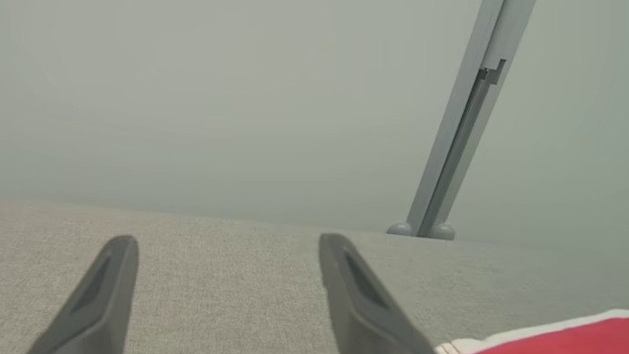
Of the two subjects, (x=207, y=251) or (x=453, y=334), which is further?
(x=207, y=251)

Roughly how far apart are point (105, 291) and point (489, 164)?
0.754 m

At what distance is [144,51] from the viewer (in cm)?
57.7

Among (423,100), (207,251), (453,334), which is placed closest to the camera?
(453,334)

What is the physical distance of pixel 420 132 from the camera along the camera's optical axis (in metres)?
0.708

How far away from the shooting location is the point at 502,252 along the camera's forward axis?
446mm

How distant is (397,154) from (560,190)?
28.9 cm

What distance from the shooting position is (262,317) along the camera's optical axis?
27.4 cm

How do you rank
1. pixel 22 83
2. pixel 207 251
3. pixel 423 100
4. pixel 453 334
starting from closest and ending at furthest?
pixel 453 334, pixel 207 251, pixel 22 83, pixel 423 100

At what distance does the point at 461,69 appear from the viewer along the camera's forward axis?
0.683 m

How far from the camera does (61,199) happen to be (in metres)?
0.629

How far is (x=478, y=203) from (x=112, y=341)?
2.556 feet

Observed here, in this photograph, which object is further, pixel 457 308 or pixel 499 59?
pixel 499 59

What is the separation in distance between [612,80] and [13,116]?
2.793ft

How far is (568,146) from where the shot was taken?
769mm

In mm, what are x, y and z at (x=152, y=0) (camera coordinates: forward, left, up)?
(557, 200, 221)

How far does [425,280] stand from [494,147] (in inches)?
17.85

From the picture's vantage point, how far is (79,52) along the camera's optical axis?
0.560m

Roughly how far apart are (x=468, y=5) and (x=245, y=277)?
19.95 inches

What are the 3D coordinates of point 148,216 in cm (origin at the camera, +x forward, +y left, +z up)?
(37.0, 14.1, -3.3)

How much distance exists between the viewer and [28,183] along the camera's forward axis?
608 millimetres

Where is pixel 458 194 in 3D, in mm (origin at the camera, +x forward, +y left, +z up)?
(779, -228, -29)

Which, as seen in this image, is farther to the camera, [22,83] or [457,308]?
[22,83]
